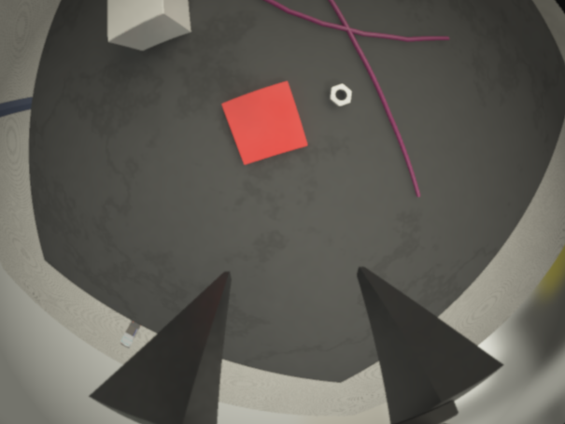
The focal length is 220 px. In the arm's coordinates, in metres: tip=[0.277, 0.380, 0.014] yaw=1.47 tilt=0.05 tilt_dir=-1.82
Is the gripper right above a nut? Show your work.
Nut: at (346, 92)
Spot straight below the gripper: (290, 190)
Gap right in the picture ≈ 0.044 m
Gap up in the picture ≈ 0.089 m
Picture right, in the arm's axes = (cos(yaw), sin(yaw)) = (cos(1.47), sin(1.47)) = (0.101, 0.995)
Picture up, in the arm's axes = (-sin(yaw), cos(yaw)) = (-0.995, 0.101)
Move = gap right × picture right + gap up × picture up = 0.044 × (0.101, 0.995) + 0.089 × (-0.995, 0.101) = (-0.084, 0.053) m
Target = tip + move = (0.277, 0.380) + (-0.084, 0.053) = (0.193, 0.433) m
Distance to move = √((-0.084)² + 0.053²) = 0.099 m
Lined up (within 0.02 m)? 0.099 ≥ 0.02, so no
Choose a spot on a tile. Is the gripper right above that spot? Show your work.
Tile: at (265, 122)
Spot straight below the gripper: (290, 190)
Gap right in the picture ≈ -0.020 m
Gap up in the picture ≈ 0.062 m
Picture right, in the arm's axes = (cos(yaw), sin(yaw)) = (cos(1.47), sin(1.47)) = (0.101, 0.995)
Picture up, in the arm's axes = (-sin(yaw), cos(yaw)) = (-0.995, 0.101)
Move = gap right × picture right + gap up × picture up = -0.020 × (0.101, 0.995) + 0.062 × (-0.995, 0.101) = (-0.064, -0.014) m
Target = tip + move = (0.277, 0.380) + (-0.064, -0.014) = (0.213, 0.366) m
Distance to move = √((-0.064)² + (-0.014)²) = 0.066 m
Lined up (within 0.02 m)? 0.066 ≥ 0.02, so no
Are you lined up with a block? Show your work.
Block: at (147, 19)
Spot straight below the gripper: (290, 190)
Gap right in the picture ≈ -0.096 m
Gap up in the picture ≈ 0.152 m
Picture right, in the arm's axes = (cos(yaw), sin(yaw)) = (cos(1.47), sin(1.47)) = (0.101, 0.995)
Picture up, in the arm's axes = (-sin(yaw), cos(yaw)) = (-0.995, 0.101)
Move = gap right × picture right + gap up × picture up = -0.096 × (0.101, 0.995) + 0.152 × (-0.995, 0.101) = (-0.161, -0.080) m
Target = tip + move = (0.277, 0.380) + (-0.161, -0.080) = (0.116, 0.300) m
Distance to move = √((-0.161)² + (-0.080)²) = 0.180 m
Lined up (within 0.02 m)? 0.180 ≥ 0.02, so no
